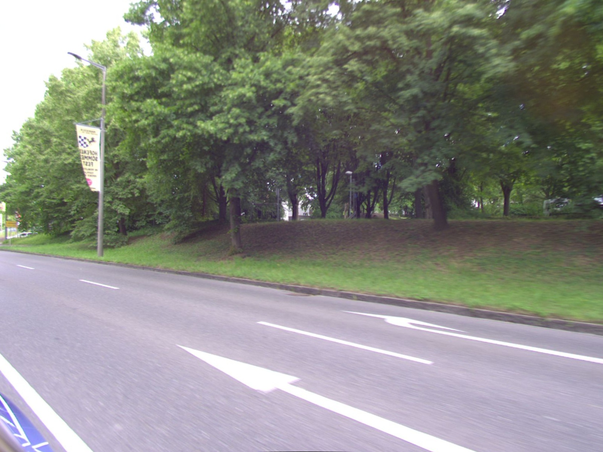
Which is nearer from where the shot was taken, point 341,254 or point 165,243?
point 341,254

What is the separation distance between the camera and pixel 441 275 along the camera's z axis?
10.4m

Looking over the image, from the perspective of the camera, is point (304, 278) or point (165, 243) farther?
point (165, 243)

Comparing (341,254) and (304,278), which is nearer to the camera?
(304,278)

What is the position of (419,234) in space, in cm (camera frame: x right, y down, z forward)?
(453, 31, 1436)

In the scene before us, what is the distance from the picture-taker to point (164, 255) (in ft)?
71.4

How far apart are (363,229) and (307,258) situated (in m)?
3.32

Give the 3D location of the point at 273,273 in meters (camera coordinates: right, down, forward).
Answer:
(-0.94, 1.53, 12.45)

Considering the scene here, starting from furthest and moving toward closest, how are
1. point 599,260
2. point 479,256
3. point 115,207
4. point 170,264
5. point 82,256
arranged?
1. point 115,207
2. point 82,256
3. point 170,264
4. point 479,256
5. point 599,260

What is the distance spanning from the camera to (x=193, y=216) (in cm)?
2293

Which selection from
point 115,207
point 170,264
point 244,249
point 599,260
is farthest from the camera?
point 115,207

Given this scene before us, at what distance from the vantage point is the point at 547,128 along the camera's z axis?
962 cm

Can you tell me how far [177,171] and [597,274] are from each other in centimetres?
1728

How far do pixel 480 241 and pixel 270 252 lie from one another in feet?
29.3

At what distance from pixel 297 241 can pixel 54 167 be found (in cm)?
1775

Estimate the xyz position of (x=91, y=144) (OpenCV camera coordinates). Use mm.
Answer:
(-12320, -4644, 22227)

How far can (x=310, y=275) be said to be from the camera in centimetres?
1164

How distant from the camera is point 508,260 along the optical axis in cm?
1073

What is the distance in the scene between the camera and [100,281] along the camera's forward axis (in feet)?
41.2

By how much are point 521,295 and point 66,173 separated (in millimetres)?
28639

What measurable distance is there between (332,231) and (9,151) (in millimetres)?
50351

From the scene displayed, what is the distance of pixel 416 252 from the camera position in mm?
12932

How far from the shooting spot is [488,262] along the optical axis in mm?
10883
